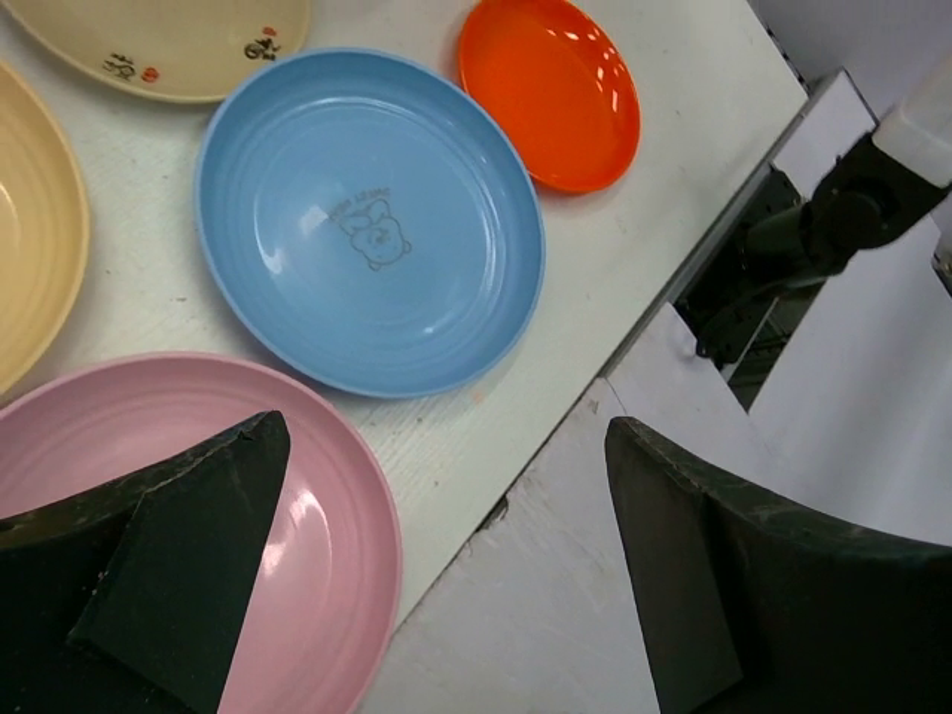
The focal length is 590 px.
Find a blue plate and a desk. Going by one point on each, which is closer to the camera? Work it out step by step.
Blue plate: pixel (374, 223), depth ≈ 34.0 cm
Desk: pixel (625, 268), depth ≈ 43.0 cm
Comparison: 34.0 < 43.0
Answer: blue plate
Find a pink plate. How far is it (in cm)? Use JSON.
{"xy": [320, 580], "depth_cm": 29.4}
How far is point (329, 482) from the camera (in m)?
0.302
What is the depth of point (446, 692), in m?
0.321
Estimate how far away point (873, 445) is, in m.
0.547
